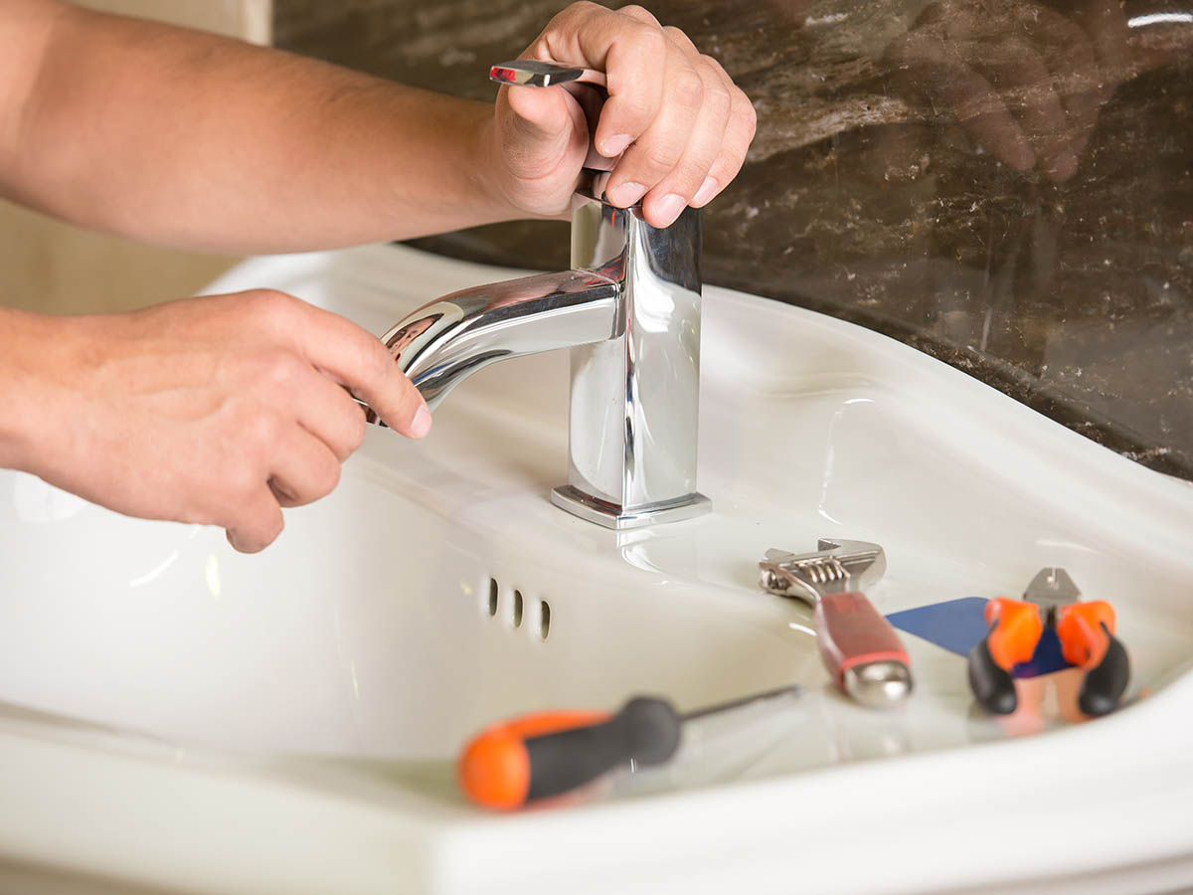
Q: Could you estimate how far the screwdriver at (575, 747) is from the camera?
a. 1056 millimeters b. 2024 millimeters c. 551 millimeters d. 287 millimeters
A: c.
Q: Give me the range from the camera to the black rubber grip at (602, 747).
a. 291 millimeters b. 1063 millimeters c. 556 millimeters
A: c.
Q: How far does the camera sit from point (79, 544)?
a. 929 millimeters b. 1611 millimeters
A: a.
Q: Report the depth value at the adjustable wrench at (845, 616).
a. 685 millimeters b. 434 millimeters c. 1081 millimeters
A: a.
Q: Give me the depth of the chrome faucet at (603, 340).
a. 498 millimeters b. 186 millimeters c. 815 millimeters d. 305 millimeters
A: c.
